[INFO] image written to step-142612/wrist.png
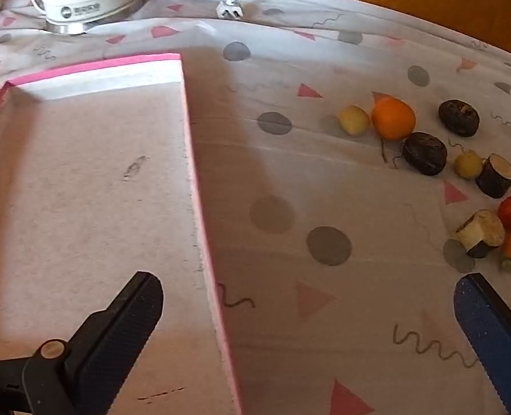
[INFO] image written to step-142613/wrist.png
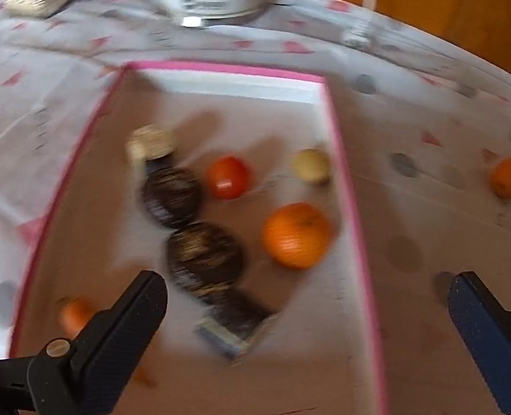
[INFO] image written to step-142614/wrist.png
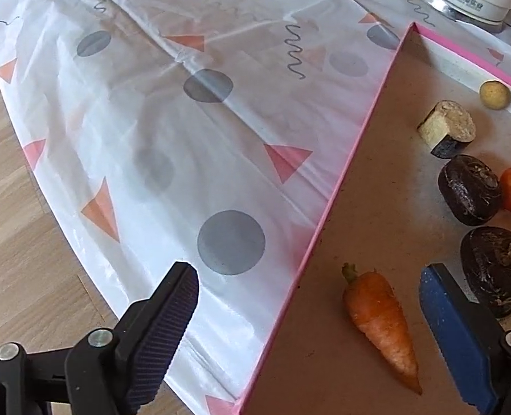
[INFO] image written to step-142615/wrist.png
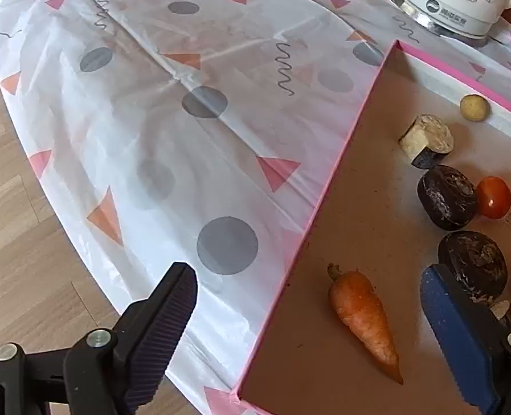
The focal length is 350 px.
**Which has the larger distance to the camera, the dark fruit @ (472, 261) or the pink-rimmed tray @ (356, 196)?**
the pink-rimmed tray

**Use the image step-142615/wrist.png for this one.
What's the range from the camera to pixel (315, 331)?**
0.153m

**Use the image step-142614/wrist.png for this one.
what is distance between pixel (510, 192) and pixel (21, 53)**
0.367m

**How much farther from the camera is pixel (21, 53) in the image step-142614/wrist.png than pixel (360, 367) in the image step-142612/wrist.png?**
0.042m

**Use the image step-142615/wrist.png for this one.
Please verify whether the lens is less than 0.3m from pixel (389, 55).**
yes

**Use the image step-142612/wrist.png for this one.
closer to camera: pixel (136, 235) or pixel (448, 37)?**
pixel (136, 235)

